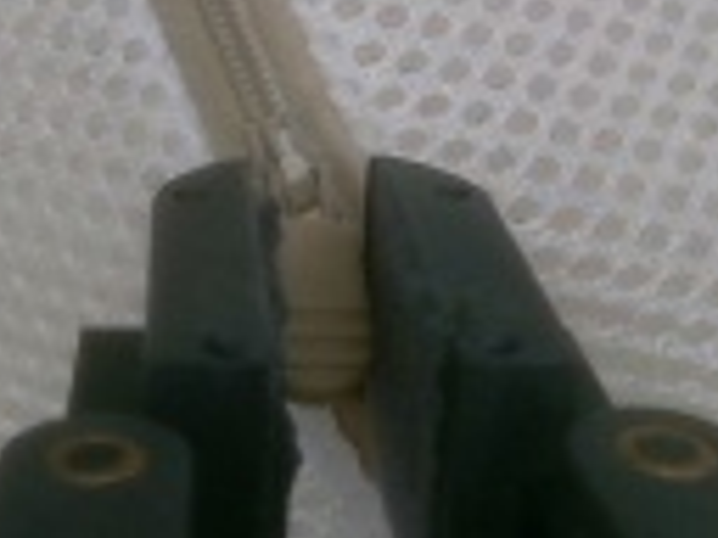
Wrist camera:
Input: distance from camera to point (703, 254)?
[1] 3.4 cm [2] 12.8 cm [3] 6.6 cm [4] 24.8 cm
Output: 2
Input: Of point (687, 120) and point (586, 535), which has the smaller depth?
[1] point (586, 535) [2] point (687, 120)
Output: 1
Input: How far does the camera sit from point (703, 535)?
[1] 11.6 cm [2] 20.0 cm [3] 6.8 cm [4] 34.4 cm
Output: 3
Input: What's the distance from my viewpoint to point (244, 53)?
[1] 5.7 cm [2] 12.4 cm [3] 26.9 cm [4] 2.6 cm
Output: 2
Input: Is the camera more than 20 cm away from point (513, 92)?
[1] No [2] Yes
Output: 1
Input: What distance separates point (647, 417) from point (513, 92)?
[1] 5.9 cm [2] 1.2 cm [3] 2.7 cm
Output: 1
Input: In this picture, how far from the camera is point (647, 417)?
[1] 11.1 cm [2] 5.4 cm [3] 7.7 cm [4] 15.8 cm
Output: 3
